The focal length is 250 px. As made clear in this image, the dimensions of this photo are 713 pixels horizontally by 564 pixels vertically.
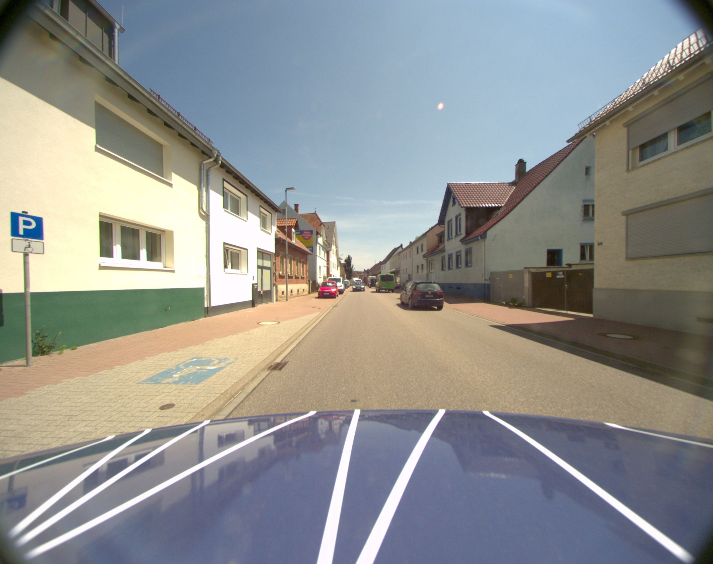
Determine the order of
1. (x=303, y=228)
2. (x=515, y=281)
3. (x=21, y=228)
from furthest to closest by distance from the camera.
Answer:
(x=303, y=228) > (x=515, y=281) > (x=21, y=228)

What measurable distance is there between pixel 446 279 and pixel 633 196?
54.1 ft

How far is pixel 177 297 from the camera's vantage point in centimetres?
826

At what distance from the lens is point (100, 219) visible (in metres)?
5.96

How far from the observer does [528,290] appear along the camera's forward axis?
12.5 meters

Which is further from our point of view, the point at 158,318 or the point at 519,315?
the point at 519,315

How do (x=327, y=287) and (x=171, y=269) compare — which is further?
(x=327, y=287)

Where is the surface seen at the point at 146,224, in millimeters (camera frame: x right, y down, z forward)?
(-6046, -1730, 7151)

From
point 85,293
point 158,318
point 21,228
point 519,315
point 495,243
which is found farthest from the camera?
point 495,243

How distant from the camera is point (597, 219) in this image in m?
8.73

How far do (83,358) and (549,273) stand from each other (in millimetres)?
16950

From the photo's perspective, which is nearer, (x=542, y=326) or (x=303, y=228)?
(x=542, y=326)

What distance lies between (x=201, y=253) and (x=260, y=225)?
651 centimetres

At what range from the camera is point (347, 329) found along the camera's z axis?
8754 mm

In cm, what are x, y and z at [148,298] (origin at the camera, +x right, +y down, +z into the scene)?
(-600, 40, 719)

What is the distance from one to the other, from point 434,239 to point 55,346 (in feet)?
100

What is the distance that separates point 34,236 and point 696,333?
14.2 meters

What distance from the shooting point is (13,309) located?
177 inches

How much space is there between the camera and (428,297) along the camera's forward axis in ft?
39.4

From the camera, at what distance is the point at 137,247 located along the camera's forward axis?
23.8 feet

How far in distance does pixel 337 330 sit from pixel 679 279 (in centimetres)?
943

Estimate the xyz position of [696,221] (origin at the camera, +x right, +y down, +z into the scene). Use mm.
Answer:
(8306, -1539, 6135)

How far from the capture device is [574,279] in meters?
9.92
